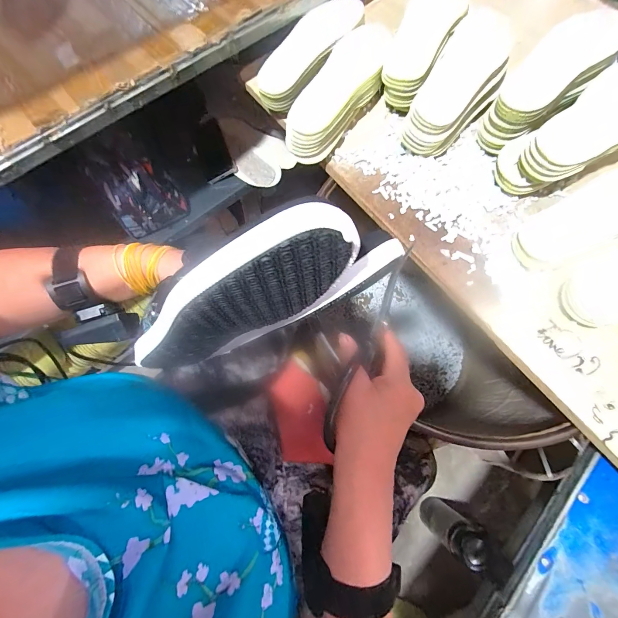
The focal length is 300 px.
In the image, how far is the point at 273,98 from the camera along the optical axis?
0.480 m

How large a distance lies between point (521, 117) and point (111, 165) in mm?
677

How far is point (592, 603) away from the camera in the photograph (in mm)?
331

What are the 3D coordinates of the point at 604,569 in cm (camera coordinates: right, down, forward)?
(33.4, 29.4, 33.8)

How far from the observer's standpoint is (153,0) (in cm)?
50.4

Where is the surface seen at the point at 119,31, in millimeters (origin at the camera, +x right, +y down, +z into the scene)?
(-317, -465, 502)

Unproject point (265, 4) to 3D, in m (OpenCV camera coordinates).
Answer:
(-0.068, -0.481, 0.473)

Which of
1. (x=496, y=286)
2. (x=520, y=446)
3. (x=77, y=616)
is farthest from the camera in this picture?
(x=496, y=286)

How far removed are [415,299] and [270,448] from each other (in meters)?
0.750

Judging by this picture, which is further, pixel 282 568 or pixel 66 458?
pixel 282 568

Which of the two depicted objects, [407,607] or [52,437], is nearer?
[52,437]

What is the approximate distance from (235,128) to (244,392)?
2.063ft

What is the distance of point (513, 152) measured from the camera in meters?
0.411

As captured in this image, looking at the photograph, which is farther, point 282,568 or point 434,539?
point 434,539

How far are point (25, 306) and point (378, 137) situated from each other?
51.1 centimetres

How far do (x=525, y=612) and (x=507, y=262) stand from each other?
40.5 centimetres

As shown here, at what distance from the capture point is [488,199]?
432 millimetres

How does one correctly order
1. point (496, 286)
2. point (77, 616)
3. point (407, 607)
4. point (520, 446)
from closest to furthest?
point (77, 616), point (520, 446), point (496, 286), point (407, 607)

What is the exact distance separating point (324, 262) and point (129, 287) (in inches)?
8.87

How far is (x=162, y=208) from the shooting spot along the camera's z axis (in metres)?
0.633

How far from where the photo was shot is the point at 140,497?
7.05 inches

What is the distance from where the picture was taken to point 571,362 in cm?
36.1

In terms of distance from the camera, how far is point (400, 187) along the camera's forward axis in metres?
0.452
